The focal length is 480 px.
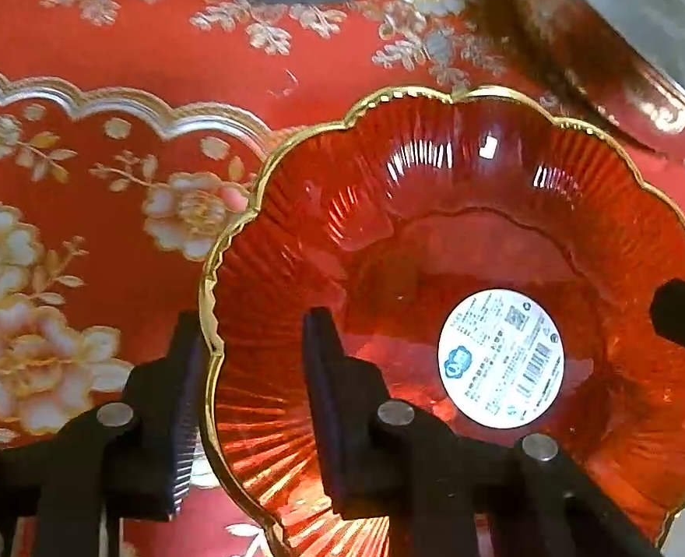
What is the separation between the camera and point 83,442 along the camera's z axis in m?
0.068

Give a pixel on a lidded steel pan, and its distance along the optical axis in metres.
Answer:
(636,0), 0.280 metres

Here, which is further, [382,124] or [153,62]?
[153,62]

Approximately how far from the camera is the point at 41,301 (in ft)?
0.574

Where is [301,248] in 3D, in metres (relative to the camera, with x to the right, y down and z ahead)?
(-0.011, -0.008, 0.131)

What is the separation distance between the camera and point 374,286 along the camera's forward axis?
5.64 inches

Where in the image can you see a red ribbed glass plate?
(433, 234)

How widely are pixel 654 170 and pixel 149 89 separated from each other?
31.0 cm

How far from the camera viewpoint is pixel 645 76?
18.7cm

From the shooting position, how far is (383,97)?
0.132 m

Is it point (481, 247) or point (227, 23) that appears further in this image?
point (227, 23)

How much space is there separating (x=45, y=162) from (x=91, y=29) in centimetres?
8.8

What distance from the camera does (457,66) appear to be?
0.250 meters

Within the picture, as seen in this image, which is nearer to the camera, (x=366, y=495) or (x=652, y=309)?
(x=366, y=495)

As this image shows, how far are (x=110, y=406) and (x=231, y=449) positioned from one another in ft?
0.108

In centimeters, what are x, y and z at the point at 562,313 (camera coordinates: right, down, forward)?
(7.3, 1.4, 14.7)

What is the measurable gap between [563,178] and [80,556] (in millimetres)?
164

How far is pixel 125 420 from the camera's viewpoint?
0.075 metres

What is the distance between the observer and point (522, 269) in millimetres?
149
